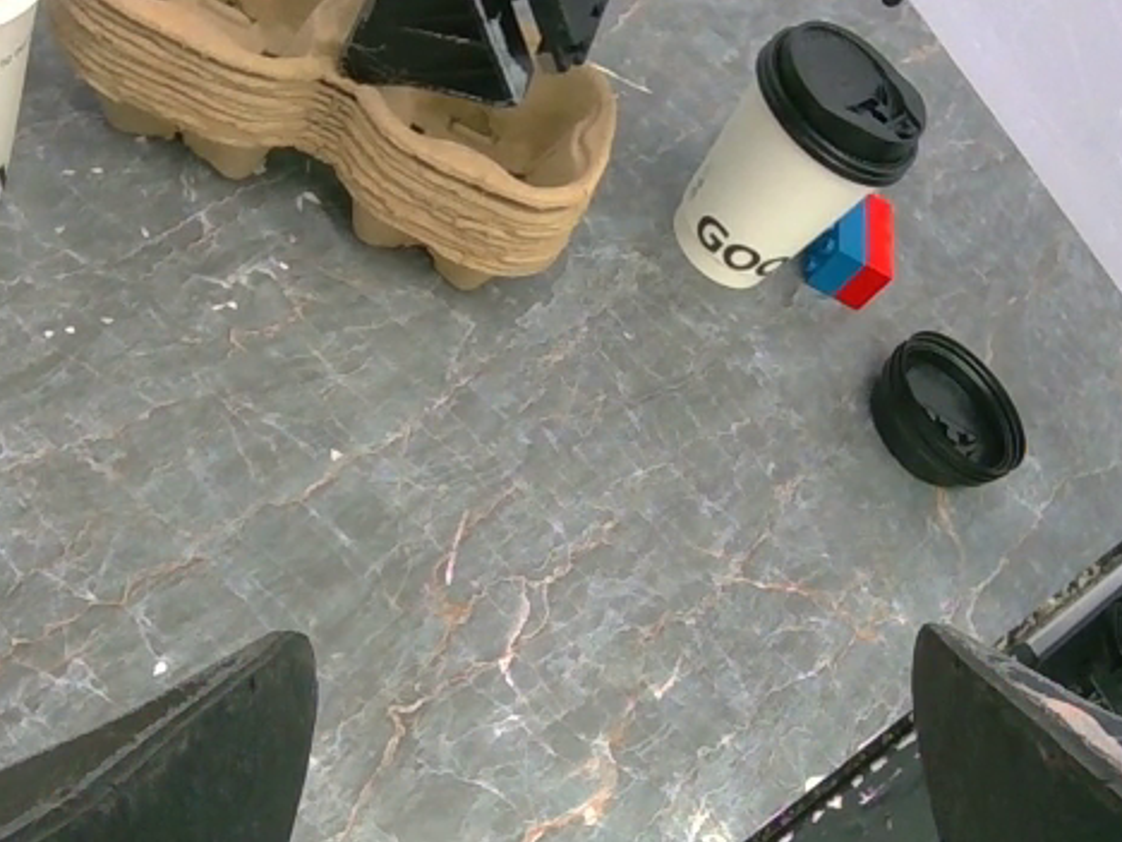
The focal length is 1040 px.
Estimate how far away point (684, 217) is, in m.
0.55
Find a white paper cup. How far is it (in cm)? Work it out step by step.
Location: (821, 130)
Opposite edges: (737, 287), (870, 45)
Size in pixels = sqrt((870 - 737)**2 + (287 - 45)**2) = 276 px
Actual size ~ 13.3 cm
Depth = focal length * actual size / size in pixels = 1040 * 13.3 / 276 = 50.1 cm
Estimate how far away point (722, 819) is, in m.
0.42
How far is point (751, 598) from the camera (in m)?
0.48
